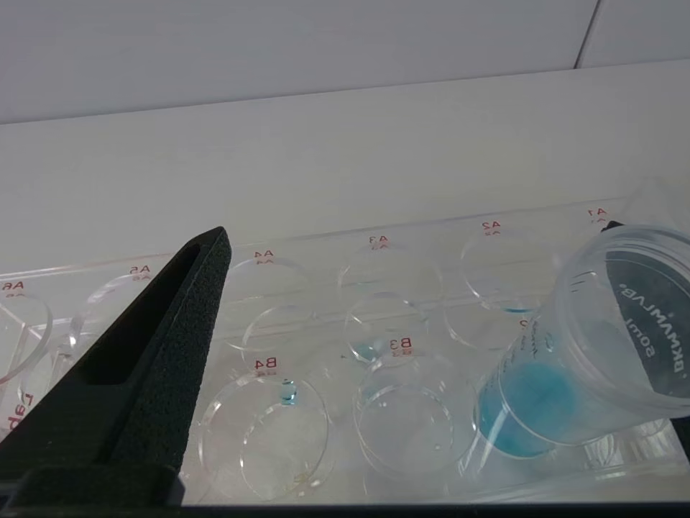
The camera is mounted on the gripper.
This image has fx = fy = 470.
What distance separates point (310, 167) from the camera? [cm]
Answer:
approx. 27.8 centimetres
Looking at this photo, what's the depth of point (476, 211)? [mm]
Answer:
approx. 255 millimetres
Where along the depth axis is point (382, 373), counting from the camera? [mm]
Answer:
approx. 199 millimetres
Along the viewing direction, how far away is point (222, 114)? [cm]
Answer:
approx. 30.8 centimetres
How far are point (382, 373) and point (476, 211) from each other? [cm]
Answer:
approx. 11.0 centimetres
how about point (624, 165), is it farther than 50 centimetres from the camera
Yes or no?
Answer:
no
